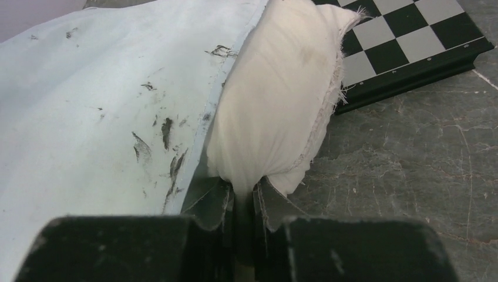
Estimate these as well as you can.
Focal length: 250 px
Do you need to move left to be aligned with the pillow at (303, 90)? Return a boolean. false
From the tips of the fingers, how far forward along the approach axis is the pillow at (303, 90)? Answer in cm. 2.3 centimetres
